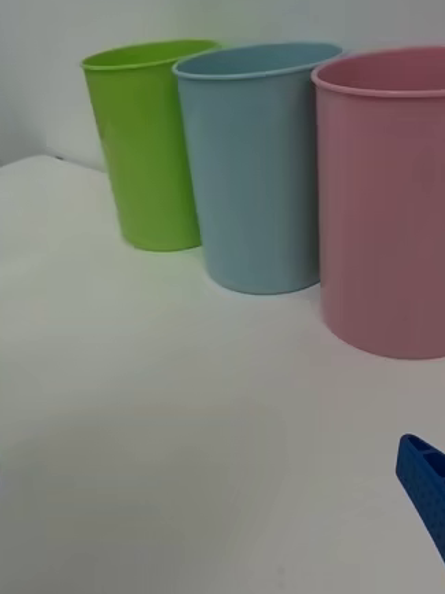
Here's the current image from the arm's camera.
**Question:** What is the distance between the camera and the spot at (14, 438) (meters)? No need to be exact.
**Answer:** 0.42 m

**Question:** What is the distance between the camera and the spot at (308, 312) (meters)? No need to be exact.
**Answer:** 0.54 m

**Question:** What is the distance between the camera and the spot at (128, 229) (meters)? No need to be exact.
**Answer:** 0.68 m

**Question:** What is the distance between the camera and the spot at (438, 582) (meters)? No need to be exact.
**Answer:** 0.30 m

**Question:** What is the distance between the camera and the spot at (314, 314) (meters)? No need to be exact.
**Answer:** 0.53 m

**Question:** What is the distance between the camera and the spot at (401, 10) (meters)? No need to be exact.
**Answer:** 0.49 m

